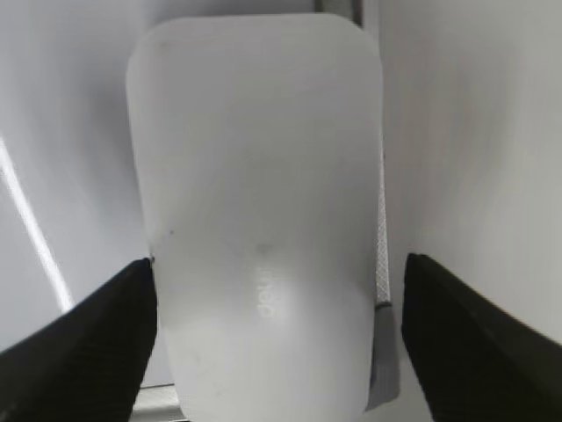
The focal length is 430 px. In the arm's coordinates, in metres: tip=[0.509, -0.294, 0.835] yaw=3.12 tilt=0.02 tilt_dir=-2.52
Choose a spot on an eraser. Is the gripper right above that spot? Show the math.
Eraser: at (255, 194)
Going straight down, the gripper lands at: (275, 224)
Error right in the picture ≈ -0.006 m
Error up in the picture ≈ 0.026 m
Picture right, in the arm's axes = (cos(yaw), sin(yaw)) = (cos(3.12), sin(3.12)) = (-1.000, 0.022)
Picture up, in the arm's axes = (-sin(yaw), cos(yaw)) = (-0.022, -1.000)
Move = error right × picture right + error up × picture up = -0.006 × (-1.000, 0.022) + 0.026 × (-0.022, -1.000) = (0.005, -0.026) m
New position = tip + move = (0.509, -0.294) + (0.005, -0.026) = (0.514, -0.320) m
Distance to move = √(0.005² + (-0.026)²) = 0.026 m
Lined up (within 0.02 m)? 0.026 ≥ 0.02, so no
